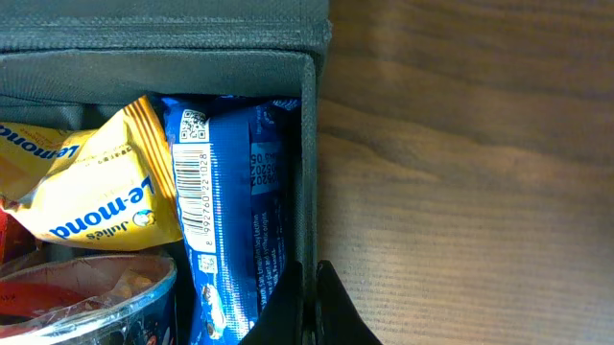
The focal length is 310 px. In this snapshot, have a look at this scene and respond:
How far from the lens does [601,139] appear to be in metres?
0.145

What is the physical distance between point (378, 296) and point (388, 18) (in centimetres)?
13.2

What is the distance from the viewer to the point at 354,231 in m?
0.150

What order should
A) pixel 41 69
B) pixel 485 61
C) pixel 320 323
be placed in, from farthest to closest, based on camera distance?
1. pixel 485 61
2. pixel 41 69
3. pixel 320 323

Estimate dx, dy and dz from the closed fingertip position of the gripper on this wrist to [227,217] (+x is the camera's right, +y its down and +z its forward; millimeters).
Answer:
(-25, -19, 10)

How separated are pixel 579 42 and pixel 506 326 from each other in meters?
0.140

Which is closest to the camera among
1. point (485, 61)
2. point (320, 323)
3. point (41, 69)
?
point (320, 323)

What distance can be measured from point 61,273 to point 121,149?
0.053m

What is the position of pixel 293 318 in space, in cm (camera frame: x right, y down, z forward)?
(-0.2, 3.0, 6.4)

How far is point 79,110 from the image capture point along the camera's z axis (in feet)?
0.466

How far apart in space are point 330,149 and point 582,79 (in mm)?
122

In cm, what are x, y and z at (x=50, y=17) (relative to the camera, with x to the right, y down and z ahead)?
(-6.7, -4.1, 8.1)

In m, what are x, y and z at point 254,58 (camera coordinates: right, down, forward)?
(-0.014, -0.031, 0.086)

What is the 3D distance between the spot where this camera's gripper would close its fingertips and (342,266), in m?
0.061

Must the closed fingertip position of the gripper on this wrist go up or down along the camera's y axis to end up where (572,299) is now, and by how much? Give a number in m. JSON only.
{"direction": "down", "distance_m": 0.029}

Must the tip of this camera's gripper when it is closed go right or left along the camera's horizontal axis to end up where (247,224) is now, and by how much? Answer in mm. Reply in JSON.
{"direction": "left", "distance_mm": 19}

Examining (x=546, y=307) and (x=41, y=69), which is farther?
(x=546, y=307)

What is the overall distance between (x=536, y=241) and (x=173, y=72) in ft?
0.577

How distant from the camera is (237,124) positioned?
103mm

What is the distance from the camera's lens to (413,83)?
0.144m

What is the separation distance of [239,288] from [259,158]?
45 mm

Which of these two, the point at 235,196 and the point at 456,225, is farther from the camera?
the point at 456,225

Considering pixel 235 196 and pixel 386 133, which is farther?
pixel 386 133

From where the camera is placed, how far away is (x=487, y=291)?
15.2 centimetres

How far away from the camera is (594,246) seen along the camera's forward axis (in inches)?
5.90

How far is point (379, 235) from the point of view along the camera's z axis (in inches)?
5.90

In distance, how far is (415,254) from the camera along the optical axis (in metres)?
0.151
